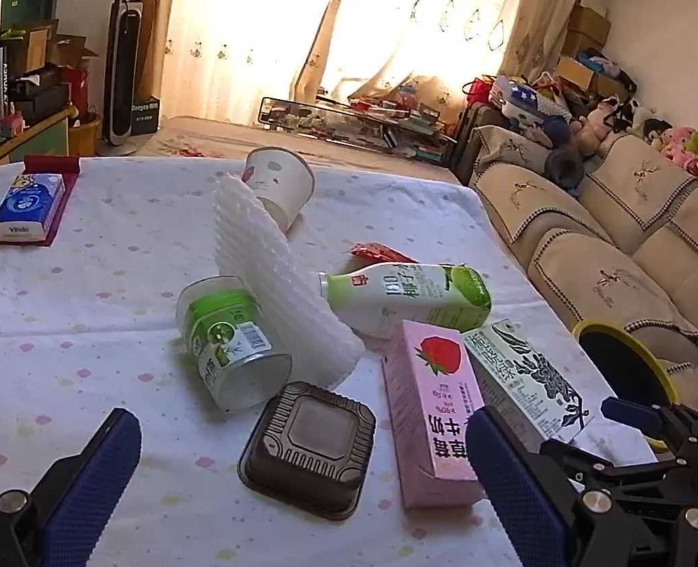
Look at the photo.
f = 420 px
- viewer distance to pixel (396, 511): 21.5 centimetres
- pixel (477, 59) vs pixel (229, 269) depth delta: 232.4 centimetres
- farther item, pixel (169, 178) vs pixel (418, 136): pixel (418, 136)
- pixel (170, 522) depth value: 17.2 centimetres
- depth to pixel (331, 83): 266.5 centimetres
